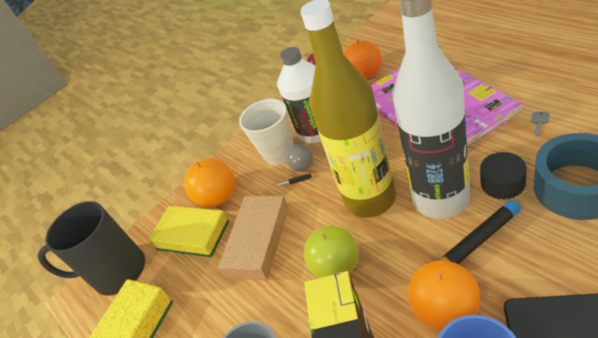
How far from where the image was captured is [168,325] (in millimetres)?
647

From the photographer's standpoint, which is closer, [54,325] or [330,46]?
[330,46]

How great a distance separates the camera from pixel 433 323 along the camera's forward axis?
0.508 metres

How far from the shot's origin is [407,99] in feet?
1.700

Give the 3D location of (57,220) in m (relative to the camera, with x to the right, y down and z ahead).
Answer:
(-0.337, 0.072, 0.683)

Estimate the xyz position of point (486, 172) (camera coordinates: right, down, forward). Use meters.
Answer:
(0.241, 0.004, 0.631)

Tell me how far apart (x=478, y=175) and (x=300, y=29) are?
1.943 meters

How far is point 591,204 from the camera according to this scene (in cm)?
56.0

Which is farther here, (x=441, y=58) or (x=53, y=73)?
(x=53, y=73)

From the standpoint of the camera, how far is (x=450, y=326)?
44.4cm

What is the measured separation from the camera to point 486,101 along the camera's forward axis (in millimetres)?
748

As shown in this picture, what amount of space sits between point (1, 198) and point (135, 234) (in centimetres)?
177.1

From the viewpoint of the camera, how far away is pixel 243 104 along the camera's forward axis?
215.8 centimetres

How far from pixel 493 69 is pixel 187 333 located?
62.5 centimetres

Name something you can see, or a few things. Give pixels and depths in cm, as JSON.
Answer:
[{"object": "key", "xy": [539, 120], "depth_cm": 70.3}, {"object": "marker", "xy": [482, 232], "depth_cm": 58.8}]

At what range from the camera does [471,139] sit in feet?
2.327

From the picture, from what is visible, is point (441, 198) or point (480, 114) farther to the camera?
point (480, 114)

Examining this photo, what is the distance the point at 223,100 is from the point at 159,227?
5.073 ft
